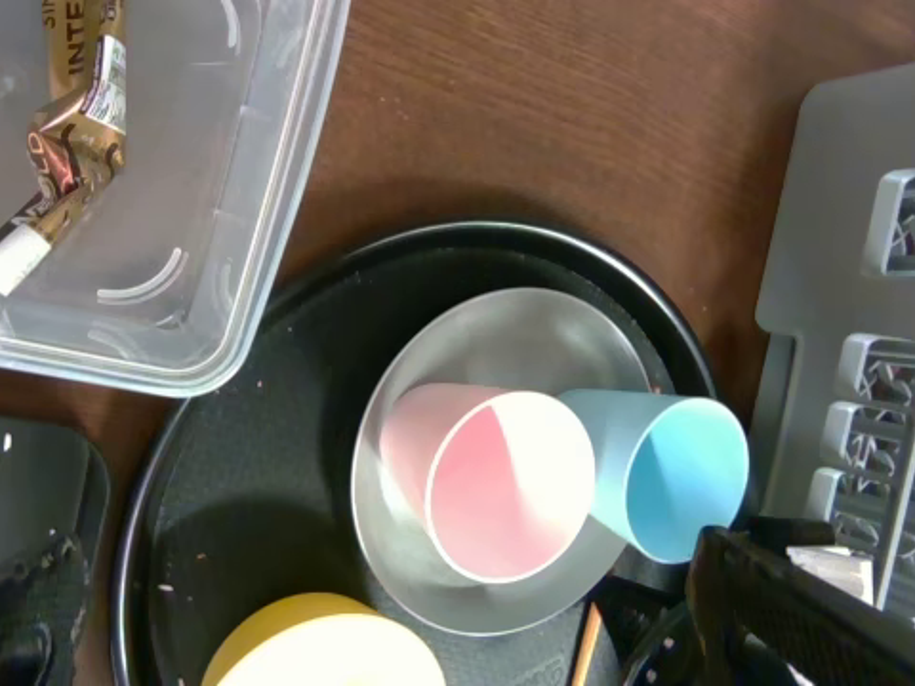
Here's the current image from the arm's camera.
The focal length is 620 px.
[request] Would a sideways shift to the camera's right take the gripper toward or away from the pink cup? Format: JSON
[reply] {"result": "toward"}
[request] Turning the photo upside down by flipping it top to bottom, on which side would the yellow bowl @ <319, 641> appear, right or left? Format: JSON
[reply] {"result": "left"}
